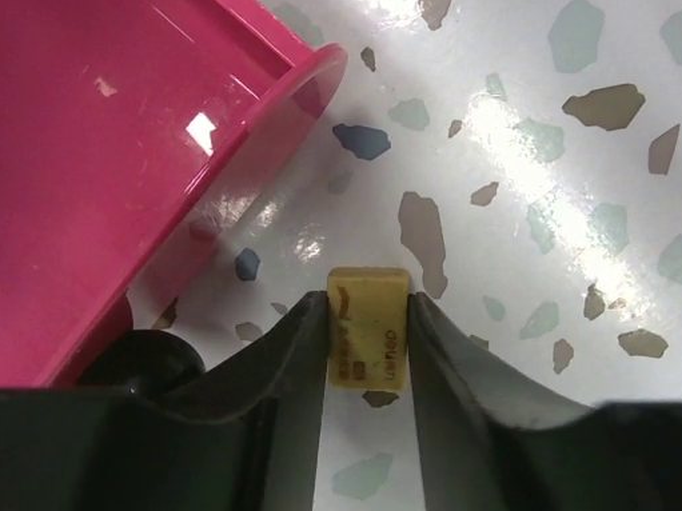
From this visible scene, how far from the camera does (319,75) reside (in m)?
0.098

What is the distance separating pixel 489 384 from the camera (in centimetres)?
8.1

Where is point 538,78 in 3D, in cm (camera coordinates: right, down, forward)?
(5.2, -4.7, 13.4)

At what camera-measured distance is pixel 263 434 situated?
0.224ft

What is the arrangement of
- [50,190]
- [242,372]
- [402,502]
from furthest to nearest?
[402,502], [50,190], [242,372]

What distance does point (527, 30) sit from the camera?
132 millimetres

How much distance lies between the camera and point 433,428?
3.76 inches

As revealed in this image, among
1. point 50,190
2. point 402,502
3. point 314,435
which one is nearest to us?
point 314,435

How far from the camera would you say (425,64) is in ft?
0.449

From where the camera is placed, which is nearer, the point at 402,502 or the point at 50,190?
the point at 50,190

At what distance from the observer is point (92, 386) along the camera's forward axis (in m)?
0.118

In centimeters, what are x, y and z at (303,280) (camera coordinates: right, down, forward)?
(-1.1, 0.7, 15.4)

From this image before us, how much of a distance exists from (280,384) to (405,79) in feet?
0.297

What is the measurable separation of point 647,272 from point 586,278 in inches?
0.66

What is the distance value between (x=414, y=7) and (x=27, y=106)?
0.339 feet

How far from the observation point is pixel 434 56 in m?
0.136

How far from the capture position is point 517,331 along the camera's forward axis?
0.149 m

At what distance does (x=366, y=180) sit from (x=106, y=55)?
0.242 feet

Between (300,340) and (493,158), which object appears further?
(493,158)

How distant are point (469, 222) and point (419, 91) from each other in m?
0.038

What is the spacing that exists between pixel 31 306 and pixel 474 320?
12.5 centimetres

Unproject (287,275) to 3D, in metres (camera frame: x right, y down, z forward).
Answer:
(-0.015, 0.006, 0.155)

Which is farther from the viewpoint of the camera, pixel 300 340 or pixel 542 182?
pixel 542 182
